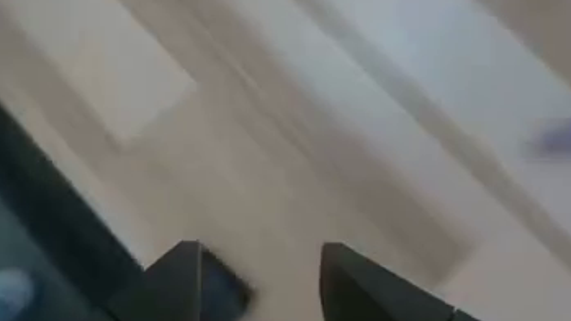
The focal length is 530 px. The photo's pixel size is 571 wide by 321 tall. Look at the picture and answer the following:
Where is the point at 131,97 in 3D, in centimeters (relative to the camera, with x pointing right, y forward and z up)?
(-5.3, 17.8, 2.2)

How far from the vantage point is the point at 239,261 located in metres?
0.17

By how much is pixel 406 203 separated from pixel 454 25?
0.205 feet

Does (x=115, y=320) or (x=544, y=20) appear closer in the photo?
(x=115, y=320)

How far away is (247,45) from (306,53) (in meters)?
0.02

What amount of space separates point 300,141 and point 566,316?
0.10 m

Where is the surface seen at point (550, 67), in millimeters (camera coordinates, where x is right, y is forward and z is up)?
(85, 187, 30)

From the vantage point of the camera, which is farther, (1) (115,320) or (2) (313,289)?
(2) (313,289)

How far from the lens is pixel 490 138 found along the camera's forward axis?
7.16 inches

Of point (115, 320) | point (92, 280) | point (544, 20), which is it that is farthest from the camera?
point (544, 20)

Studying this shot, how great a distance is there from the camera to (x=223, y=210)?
17.3cm

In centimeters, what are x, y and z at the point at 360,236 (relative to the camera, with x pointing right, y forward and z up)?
(2.3, 17.4, -2.4)

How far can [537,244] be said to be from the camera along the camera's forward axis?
17.7 cm

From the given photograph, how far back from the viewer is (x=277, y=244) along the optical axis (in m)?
0.17

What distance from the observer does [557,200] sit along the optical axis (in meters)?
0.18

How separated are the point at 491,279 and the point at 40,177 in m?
0.15

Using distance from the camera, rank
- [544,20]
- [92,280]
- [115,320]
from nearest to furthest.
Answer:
[115,320] → [92,280] → [544,20]

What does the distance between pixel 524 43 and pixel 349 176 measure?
2.87 inches

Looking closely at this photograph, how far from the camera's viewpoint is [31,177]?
17.1 centimetres

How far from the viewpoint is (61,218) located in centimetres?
17.0

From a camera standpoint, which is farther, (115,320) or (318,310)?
(318,310)

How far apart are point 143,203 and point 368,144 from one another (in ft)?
0.25

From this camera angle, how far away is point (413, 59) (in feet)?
0.61
